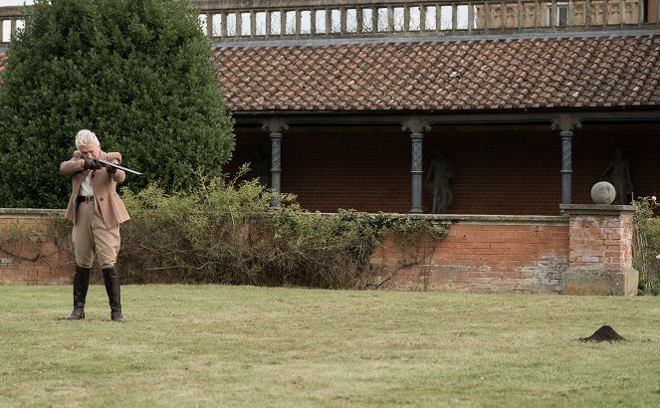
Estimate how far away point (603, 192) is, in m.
16.656
